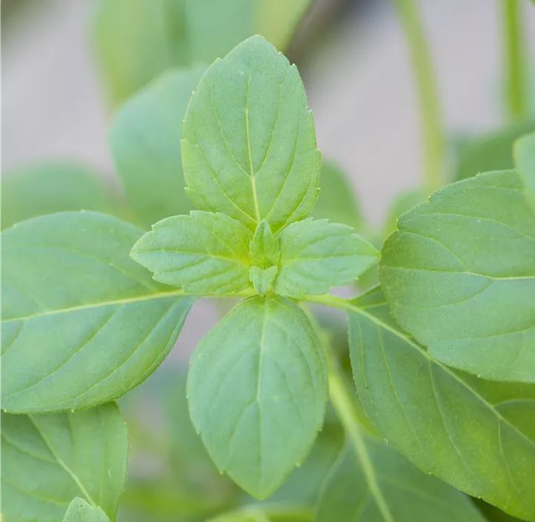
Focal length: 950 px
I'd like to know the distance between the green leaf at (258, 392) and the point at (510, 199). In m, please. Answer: 0.04 m
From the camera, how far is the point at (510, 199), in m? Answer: 0.12 m
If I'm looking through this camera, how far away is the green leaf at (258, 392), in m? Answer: 0.11 m
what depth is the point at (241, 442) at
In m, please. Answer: 0.11 m
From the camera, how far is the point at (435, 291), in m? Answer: 0.12 m
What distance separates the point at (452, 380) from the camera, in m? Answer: 0.13 m
